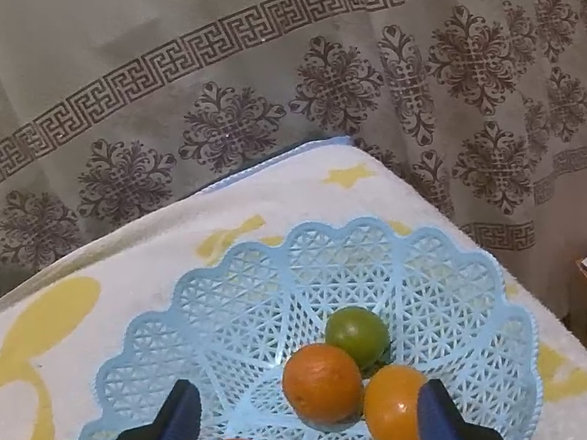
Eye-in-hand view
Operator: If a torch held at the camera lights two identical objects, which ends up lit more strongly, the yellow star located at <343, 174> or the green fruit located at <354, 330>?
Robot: the green fruit
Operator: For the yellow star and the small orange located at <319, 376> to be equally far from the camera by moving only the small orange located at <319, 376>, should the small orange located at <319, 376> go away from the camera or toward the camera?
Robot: away from the camera
